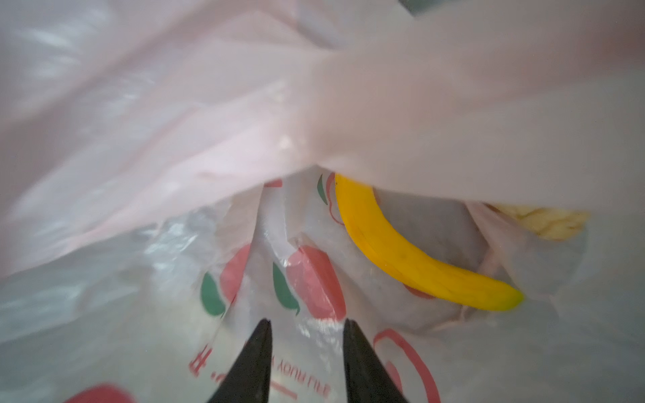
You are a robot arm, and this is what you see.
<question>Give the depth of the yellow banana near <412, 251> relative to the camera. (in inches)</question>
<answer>The camera is 6.8 inches from the yellow banana near <412, 251>.</answer>
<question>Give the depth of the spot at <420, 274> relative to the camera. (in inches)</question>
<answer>The camera is 6.7 inches from the spot at <420, 274>.</answer>
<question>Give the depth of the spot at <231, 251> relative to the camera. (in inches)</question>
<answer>The camera is 7.0 inches from the spot at <231, 251>.</answer>
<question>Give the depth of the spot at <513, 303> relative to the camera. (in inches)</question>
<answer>The camera is 7.3 inches from the spot at <513, 303>.</answer>
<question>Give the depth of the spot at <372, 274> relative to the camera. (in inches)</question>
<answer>The camera is 7.6 inches from the spot at <372, 274>.</answer>
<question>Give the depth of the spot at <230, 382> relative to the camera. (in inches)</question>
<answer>The camera is 2.5 inches from the spot at <230, 382>.</answer>
